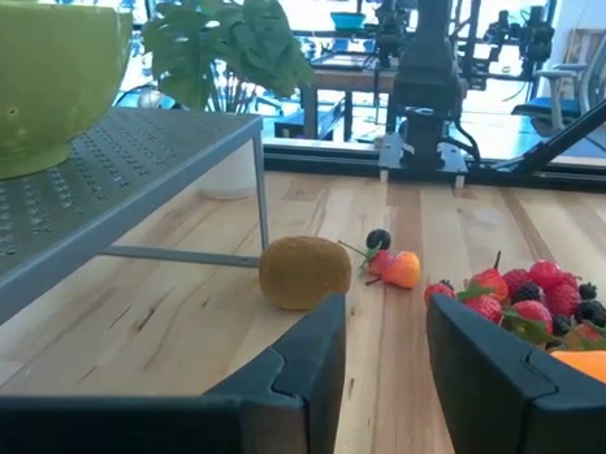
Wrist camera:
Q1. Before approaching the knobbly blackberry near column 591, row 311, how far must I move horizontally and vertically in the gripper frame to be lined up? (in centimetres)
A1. It's 16.8 cm right and 10.6 cm down.

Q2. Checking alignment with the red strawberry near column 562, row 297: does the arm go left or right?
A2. Should be right.

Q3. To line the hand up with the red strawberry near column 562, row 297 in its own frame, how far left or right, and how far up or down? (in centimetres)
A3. Move the gripper 15.2 cm right and 10.1 cm down.

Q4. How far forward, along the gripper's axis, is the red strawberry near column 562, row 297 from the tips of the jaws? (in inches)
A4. Roughly 7.8 in.

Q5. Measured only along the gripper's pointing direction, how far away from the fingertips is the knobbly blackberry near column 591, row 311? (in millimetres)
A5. Roughly 184 mm ahead of the tips.

